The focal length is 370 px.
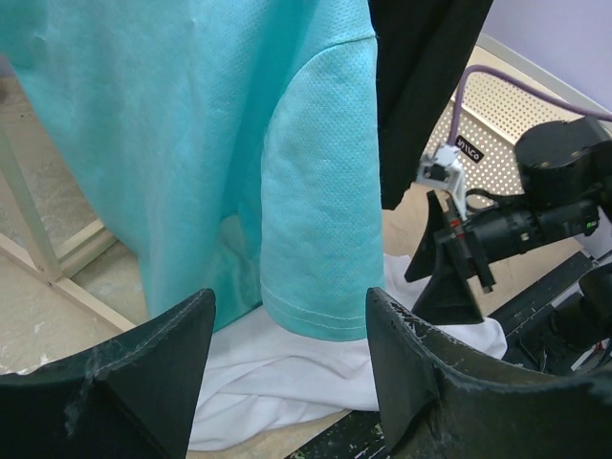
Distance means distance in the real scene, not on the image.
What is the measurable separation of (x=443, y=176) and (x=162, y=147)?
257 mm

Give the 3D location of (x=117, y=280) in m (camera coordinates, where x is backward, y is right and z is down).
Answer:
(-0.444, -0.233, 0.057)

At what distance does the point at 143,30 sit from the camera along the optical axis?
207 millimetres

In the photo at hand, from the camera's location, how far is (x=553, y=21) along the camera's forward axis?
0.732 metres

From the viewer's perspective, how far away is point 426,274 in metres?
0.470

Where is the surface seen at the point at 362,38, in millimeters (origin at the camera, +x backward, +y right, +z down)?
(-133, 19, -70)

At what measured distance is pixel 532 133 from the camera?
0.323m

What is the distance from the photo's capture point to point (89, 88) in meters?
0.290

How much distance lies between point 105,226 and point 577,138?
0.473m

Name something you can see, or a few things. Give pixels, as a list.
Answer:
- teal mesh t-shirt (191,143)

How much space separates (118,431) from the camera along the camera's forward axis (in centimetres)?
7.2

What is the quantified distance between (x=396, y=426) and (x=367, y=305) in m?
0.049

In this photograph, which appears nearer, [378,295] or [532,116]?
[378,295]

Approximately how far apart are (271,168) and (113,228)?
31.5cm

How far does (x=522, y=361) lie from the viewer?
1.739 ft

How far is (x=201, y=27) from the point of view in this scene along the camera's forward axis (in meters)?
0.159

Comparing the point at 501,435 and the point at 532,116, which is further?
the point at 532,116
